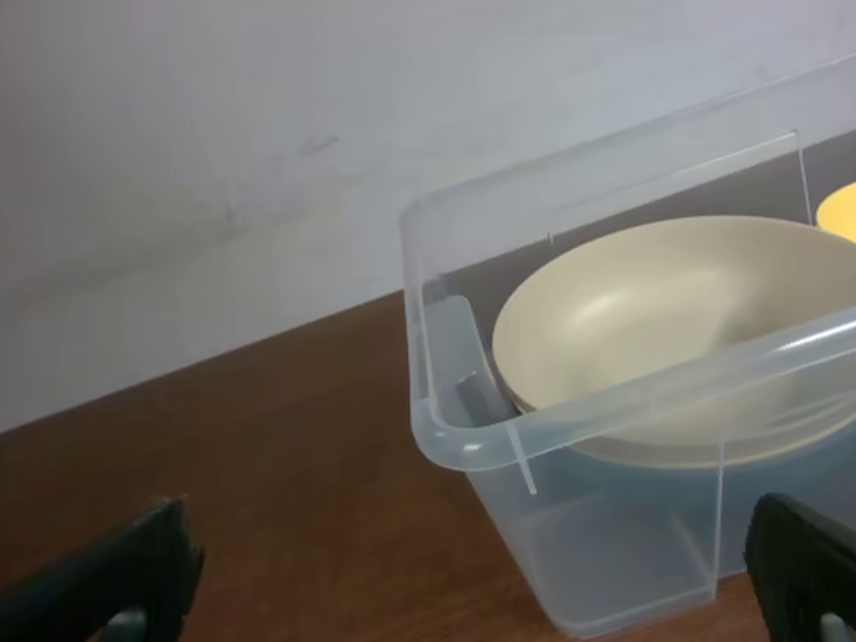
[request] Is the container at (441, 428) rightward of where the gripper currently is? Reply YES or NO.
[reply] NO
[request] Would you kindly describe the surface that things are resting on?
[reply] They are resting on a brown surface that looks like wood, next to a pale wall.
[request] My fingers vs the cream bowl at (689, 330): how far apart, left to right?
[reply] 0.132 meters to the right
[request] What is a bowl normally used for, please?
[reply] Holding or serving food
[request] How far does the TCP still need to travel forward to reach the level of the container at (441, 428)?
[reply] About 0.078 meters
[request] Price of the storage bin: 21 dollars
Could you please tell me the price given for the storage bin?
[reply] The storage bin's price is given as 21 dollars.
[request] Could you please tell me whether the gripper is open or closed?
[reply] The gripper is open.
